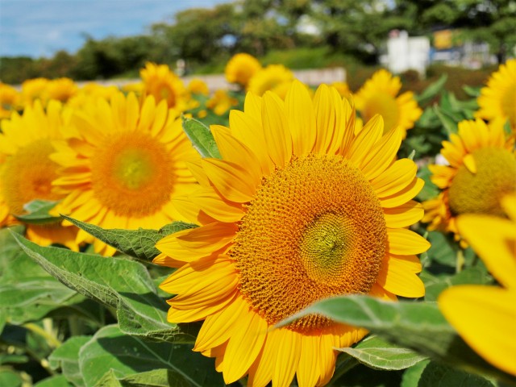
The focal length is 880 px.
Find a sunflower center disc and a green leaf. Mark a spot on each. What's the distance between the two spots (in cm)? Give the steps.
Sunflower center disc: at (309, 239), depth: about 63.4 cm
Green leaf: at (404, 327), depth: about 41.0 cm
Offset across the image: about 4.3 cm
Depth offset = 63.4 - 41.0 = 22.4 cm
Distance = sqrt(offset across the image^2 + depth offset^2) = sqrt(4.3^2 + 22.4^2) = 22.8 cm
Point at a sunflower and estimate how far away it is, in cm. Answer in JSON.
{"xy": [123, 165], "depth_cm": 95.7}
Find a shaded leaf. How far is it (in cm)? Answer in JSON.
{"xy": [110, 287], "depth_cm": 62.9}
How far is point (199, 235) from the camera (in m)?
0.615
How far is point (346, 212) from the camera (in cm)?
63.4
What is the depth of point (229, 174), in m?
0.613
